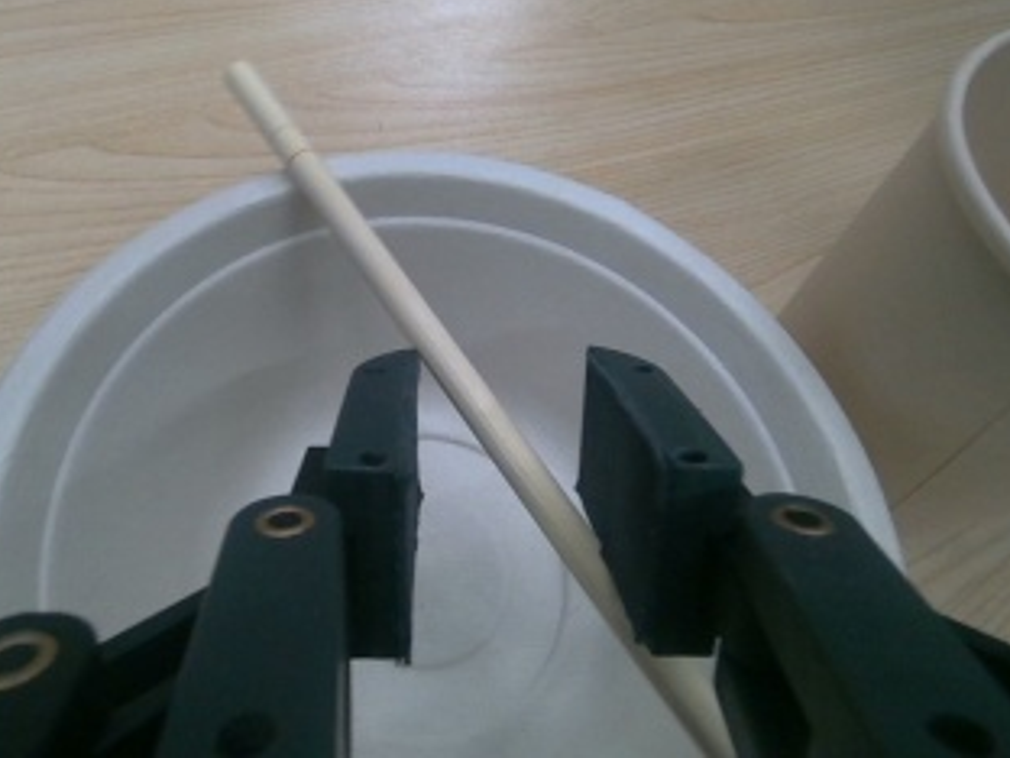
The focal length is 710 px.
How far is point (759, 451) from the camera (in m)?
0.124
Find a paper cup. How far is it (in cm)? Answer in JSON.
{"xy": [946, 315], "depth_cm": 10.0}
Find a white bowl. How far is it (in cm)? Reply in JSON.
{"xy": [169, 390], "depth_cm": 11.9}
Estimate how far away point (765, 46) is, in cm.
24.7
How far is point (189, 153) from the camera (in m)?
0.185
